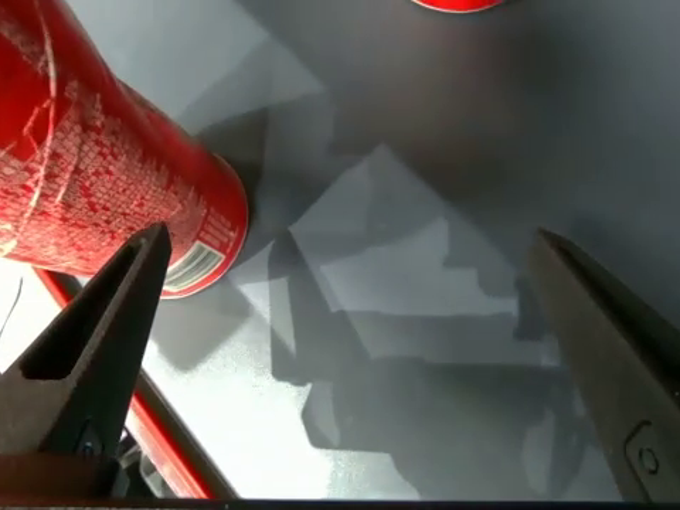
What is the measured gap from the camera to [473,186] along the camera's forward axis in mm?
208

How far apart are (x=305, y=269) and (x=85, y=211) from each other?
0.105 m

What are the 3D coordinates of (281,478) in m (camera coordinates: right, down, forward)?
(-0.024, 0.090, 0.186)

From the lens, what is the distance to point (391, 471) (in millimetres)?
182

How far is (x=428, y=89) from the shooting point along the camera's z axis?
22.0 cm

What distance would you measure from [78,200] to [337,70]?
15.4cm

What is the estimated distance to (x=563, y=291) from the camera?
109 millimetres

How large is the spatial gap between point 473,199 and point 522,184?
22 mm

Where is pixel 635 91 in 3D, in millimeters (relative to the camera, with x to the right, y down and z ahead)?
(132, -73, 212)

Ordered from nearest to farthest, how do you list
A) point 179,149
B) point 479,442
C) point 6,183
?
1. point 6,183
2. point 179,149
3. point 479,442

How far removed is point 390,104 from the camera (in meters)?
0.220

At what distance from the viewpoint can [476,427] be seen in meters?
0.184

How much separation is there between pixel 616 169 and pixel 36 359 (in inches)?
8.74

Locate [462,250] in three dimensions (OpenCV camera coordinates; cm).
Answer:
(5.2, -0.2, 20.1)

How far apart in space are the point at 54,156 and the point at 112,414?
5.5cm

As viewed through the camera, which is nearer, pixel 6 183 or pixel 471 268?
pixel 6 183

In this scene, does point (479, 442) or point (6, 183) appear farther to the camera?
point (479, 442)

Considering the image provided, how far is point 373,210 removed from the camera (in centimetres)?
20.8

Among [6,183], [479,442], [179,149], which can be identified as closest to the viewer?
[6,183]

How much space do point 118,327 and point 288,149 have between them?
14.7cm

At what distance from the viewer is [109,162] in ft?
0.359

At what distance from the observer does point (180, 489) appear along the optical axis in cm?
18.4

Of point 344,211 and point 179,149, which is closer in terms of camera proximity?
point 179,149
